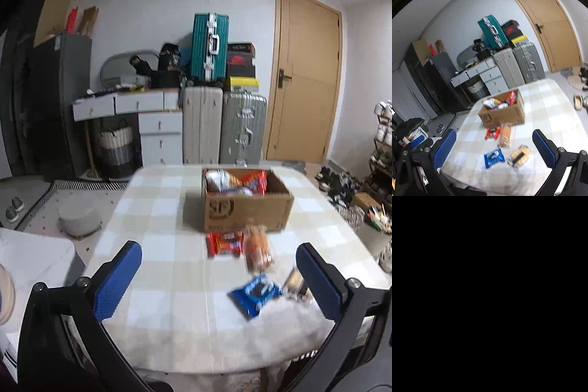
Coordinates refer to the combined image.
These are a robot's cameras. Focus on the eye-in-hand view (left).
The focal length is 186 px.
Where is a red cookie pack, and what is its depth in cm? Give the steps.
Location: (224, 244)
Edges: (206, 245), (242, 244)
Size in pixels = sqrt((242 - 206)^2 + (245 - 244)^2) = 36 px
Actual size ≈ 9.0 cm
Distance from the camera = focal length * actual size / size in pixels = 186 * 9.0 / 36 = 46.5 cm
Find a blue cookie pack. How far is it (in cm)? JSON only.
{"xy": [255, 294], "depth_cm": 32.5}
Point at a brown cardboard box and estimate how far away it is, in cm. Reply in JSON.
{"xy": [245, 202], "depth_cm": 47.1}
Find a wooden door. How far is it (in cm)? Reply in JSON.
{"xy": [305, 90], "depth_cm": 204.4}
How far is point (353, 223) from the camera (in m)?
1.28
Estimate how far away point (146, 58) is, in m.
1.61
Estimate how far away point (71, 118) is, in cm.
136.4
